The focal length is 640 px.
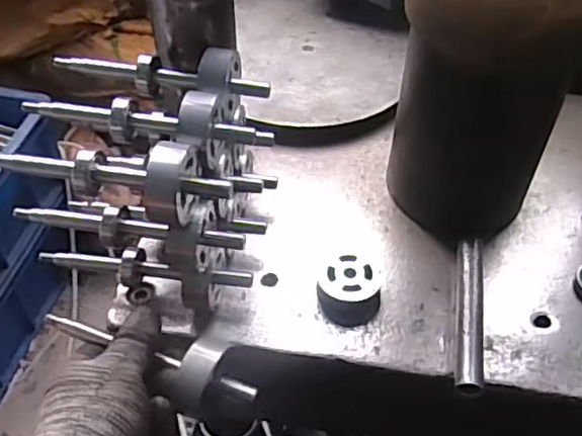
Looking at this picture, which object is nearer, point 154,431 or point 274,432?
point 154,431

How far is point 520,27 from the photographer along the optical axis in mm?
393

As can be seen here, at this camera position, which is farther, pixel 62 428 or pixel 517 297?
pixel 517 297

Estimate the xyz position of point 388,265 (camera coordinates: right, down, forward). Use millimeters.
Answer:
(84, 41, 546)

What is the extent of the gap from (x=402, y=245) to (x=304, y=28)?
322mm

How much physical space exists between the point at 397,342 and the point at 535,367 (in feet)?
0.355

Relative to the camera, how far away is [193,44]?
1.648 ft

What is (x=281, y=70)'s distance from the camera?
695mm

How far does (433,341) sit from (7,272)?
0.654 metres

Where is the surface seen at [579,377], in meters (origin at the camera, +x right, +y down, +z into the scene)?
(0.221, 0.122, 0.475)

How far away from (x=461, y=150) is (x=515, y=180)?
0.092 m

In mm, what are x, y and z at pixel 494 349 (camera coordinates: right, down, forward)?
(160, 103, 493)

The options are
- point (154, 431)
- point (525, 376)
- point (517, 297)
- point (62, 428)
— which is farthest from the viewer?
point (517, 297)

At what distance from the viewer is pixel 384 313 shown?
51.7 cm

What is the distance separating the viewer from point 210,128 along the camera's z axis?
1.423 ft

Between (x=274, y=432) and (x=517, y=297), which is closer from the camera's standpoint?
(x=517, y=297)

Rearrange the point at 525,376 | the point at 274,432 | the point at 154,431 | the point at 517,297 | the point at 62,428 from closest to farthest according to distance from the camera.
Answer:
the point at 62,428
the point at 154,431
the point at 525,376
the point at 517,297
the point at 274,432

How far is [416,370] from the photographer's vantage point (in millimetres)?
481

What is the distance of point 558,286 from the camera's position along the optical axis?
529 mm

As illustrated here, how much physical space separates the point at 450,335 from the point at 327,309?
0.330 ft

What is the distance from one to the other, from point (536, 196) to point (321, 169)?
21.0 cm

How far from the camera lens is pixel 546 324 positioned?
509 millimetres

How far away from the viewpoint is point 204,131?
1.414ft
